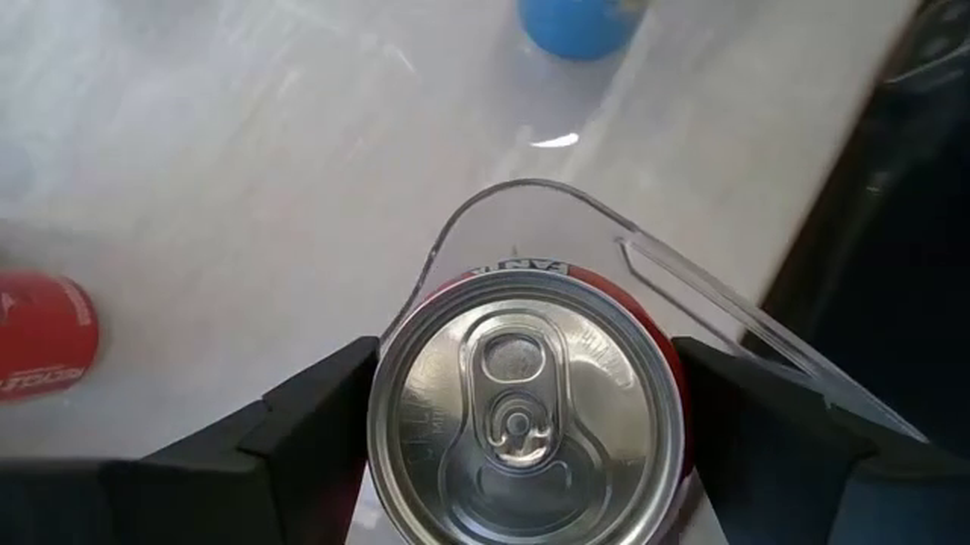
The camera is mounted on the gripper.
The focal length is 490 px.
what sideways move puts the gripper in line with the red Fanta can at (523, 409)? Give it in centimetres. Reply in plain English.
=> Taken left-right from the claw, the red Fanta can at (523, 409) is located 0.4 centimetres left.
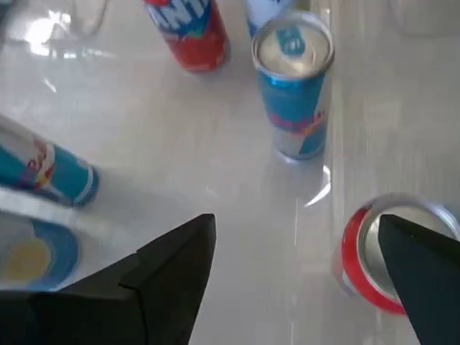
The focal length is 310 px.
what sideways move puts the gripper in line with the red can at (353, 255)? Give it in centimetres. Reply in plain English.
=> Taken left-right from the claw, the red can at (353, 255) is located 3.2 centimetres right.
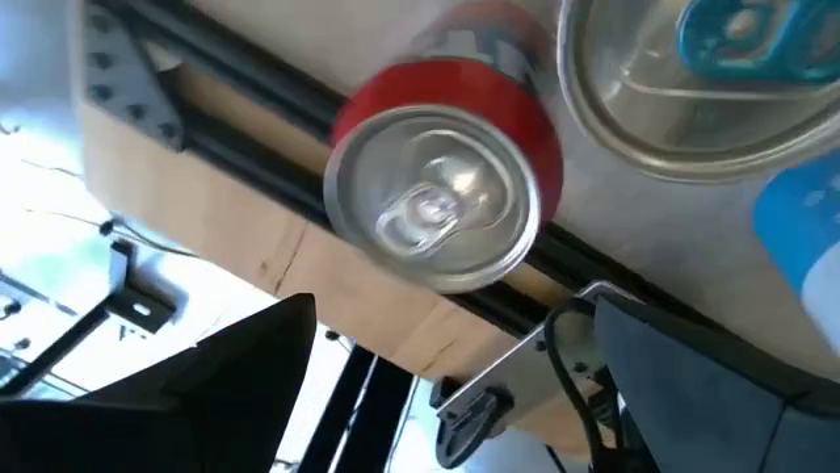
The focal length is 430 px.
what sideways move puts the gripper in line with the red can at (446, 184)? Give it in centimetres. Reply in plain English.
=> Taken left-right from the claw, the red can at (446, 184) is located 0.4 centimetres left.
